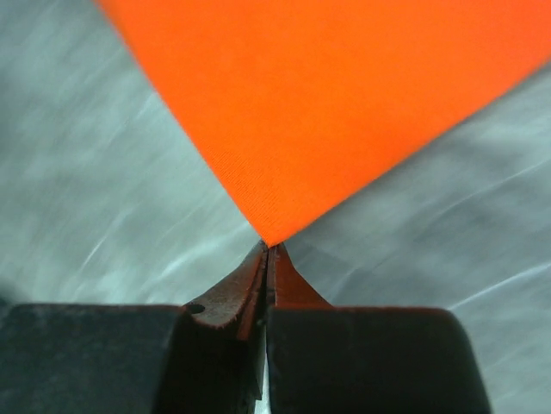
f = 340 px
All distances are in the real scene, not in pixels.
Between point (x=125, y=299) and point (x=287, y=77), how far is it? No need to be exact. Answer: About 0.15 metres
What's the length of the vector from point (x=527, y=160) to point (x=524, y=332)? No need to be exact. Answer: About 0.08 metres
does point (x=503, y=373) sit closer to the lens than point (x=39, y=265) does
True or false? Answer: True
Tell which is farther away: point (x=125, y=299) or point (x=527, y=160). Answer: Point (x=125, y=299)
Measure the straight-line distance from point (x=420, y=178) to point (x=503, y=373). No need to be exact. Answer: About 0.10 metres
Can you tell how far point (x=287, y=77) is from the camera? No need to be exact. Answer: About 0.13 metres
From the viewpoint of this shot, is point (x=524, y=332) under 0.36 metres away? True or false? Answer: True
